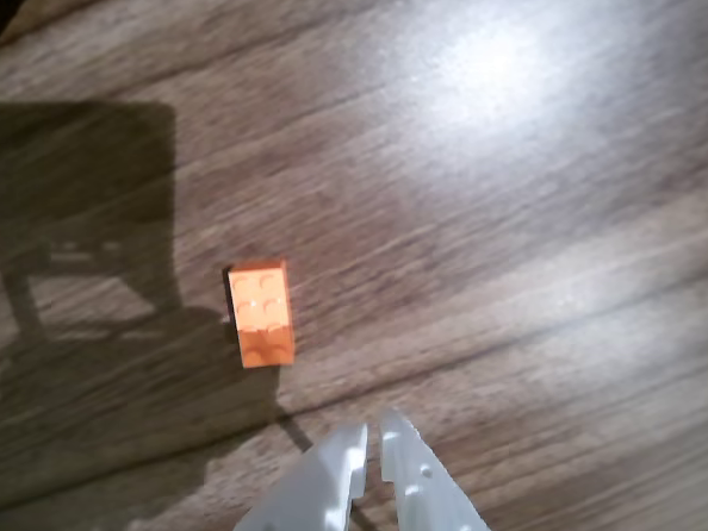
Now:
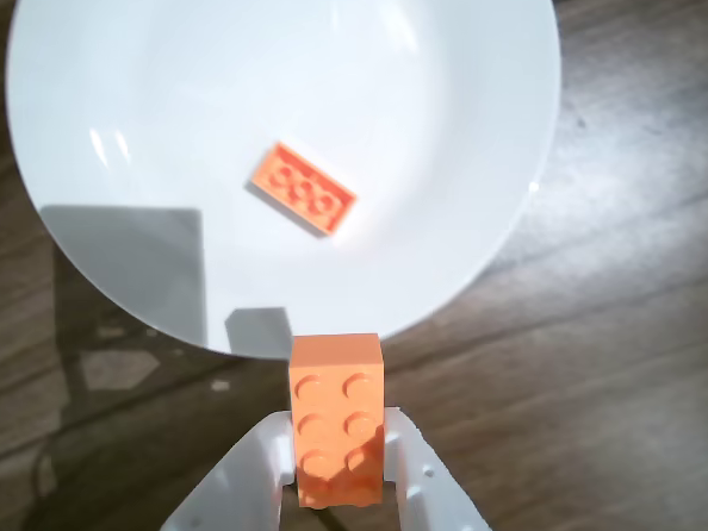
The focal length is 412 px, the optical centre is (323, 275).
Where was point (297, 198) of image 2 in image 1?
out of view
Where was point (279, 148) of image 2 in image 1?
out of view
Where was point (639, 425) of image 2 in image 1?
[299, 203]
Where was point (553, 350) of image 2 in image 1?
[190, 116]
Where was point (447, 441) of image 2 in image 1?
[84, 237]
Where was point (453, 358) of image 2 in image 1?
[69, 134]
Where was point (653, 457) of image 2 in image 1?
[318, 238]
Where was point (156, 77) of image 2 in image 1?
out of view
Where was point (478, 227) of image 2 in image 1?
out of view
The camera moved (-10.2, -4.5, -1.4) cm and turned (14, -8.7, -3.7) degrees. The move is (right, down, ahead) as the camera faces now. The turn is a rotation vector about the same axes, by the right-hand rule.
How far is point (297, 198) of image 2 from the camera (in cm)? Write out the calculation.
Match in image 1: out of view, so can't triangulate
Depth by eye ≈ 14.0 cm
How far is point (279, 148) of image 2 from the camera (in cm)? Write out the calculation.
Match in image 1: out of view, so can't triangulate
Depth by eye ≈ 13.9 cm
